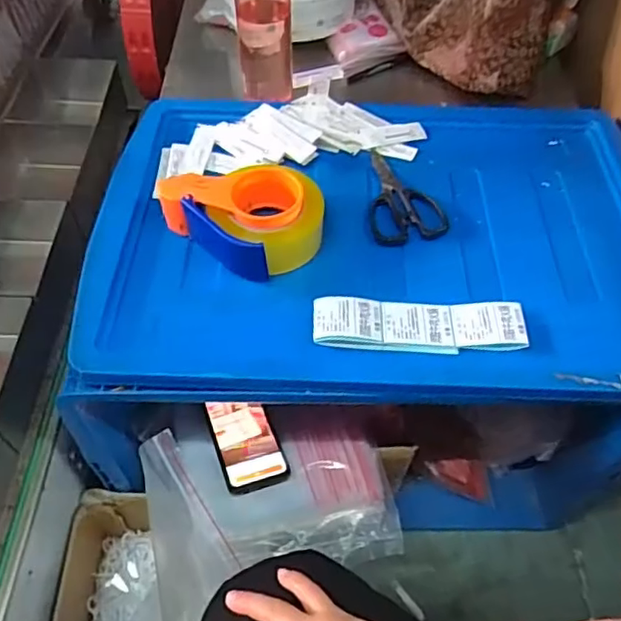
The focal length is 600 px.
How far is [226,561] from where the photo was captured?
623mm

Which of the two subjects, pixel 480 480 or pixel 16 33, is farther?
pixel 16 33

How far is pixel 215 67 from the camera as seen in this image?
1033 mm

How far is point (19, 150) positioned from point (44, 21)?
2.303 feet

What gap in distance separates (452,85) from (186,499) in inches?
27.80

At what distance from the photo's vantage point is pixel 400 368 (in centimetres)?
56.9

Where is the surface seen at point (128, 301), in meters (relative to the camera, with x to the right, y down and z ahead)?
(-0.188, -0.009, 0.613)

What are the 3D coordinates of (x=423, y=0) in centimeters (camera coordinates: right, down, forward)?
(17.3, -47.8, 91.8)

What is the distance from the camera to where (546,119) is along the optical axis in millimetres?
855

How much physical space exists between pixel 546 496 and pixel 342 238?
548 mm

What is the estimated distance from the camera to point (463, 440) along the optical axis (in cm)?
88.7

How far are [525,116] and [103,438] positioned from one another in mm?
709

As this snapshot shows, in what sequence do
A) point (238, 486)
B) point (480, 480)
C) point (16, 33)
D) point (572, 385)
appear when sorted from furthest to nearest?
1. point (16, 33)
2. point (480, 480)
3. point (238, 486)
4. point (572, 385)

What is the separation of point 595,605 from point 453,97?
0.789m

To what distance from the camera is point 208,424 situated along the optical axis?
763 millimetres

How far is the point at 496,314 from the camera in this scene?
60.9 centimetres

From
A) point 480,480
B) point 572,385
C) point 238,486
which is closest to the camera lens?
point 572,385

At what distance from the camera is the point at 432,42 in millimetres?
904

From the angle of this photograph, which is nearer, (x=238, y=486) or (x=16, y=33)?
(x=238, y=486)

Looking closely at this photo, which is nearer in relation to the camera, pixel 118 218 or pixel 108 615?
pixel 118 218

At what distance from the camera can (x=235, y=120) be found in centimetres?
79.1

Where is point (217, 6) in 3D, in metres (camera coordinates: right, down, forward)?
(-0.156, -0.510, 0.998)

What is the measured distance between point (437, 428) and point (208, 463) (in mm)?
374
